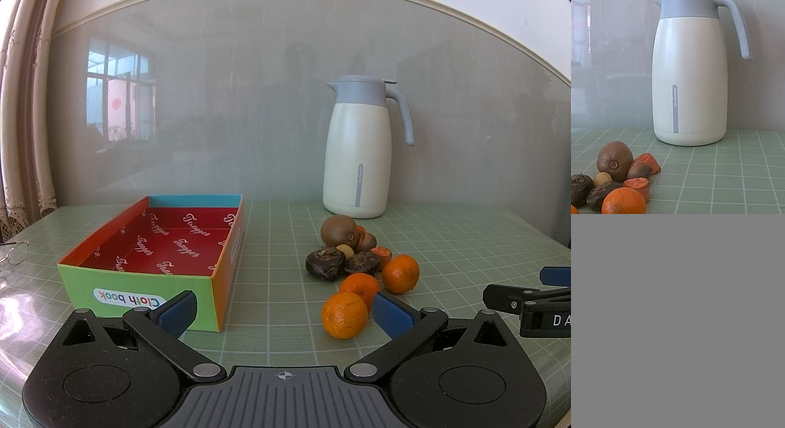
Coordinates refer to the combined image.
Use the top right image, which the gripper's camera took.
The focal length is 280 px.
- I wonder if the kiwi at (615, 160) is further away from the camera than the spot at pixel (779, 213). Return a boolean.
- True
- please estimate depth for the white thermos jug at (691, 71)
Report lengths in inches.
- Its depth is about 17.2 inches.
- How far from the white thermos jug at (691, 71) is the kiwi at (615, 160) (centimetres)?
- My estimate is 18.6 centimetres.
